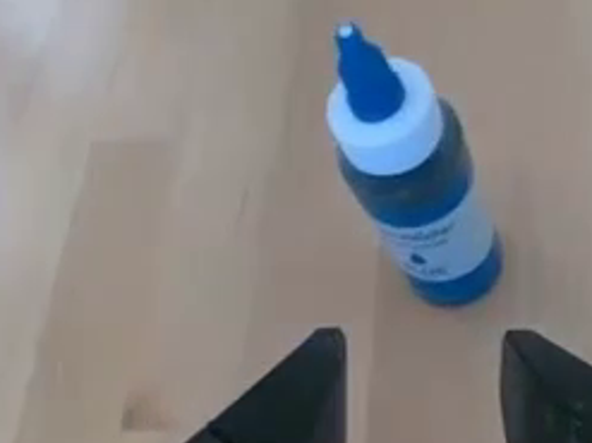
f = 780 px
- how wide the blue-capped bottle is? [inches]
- 1.3 in
